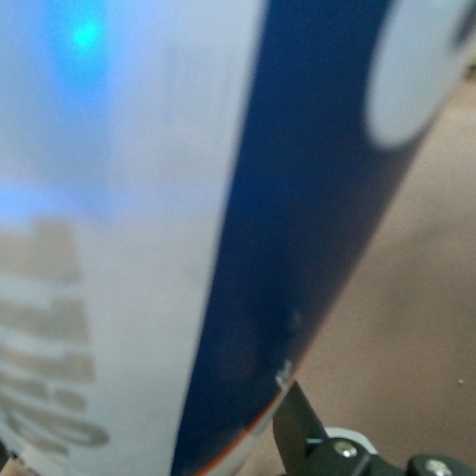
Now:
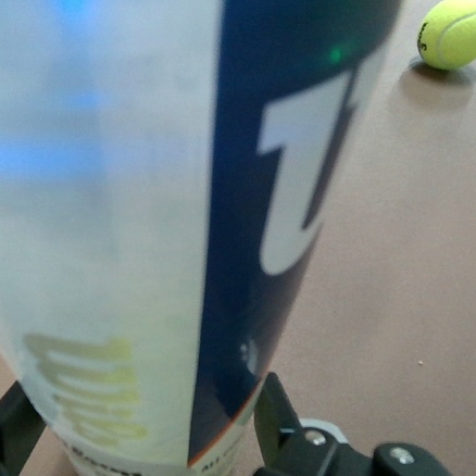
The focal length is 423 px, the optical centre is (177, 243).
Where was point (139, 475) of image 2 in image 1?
out of view
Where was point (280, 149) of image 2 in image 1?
moved
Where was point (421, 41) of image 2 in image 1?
hidden
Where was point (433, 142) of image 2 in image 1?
[461, 139]
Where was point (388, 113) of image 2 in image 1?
hidden
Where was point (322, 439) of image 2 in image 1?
on the gripper
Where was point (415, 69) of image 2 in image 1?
hidden
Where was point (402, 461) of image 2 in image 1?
on the gripper
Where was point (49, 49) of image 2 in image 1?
out of view
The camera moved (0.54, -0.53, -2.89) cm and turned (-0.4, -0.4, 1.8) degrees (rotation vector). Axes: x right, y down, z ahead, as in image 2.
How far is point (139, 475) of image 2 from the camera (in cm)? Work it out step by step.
In image 1: out of view, so can't triangulate
Estimated depth: about 12.2 cm
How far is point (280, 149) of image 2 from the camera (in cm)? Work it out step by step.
In image 1: it moved, so can't triangulate
Estimated depth: about 6.2 cm
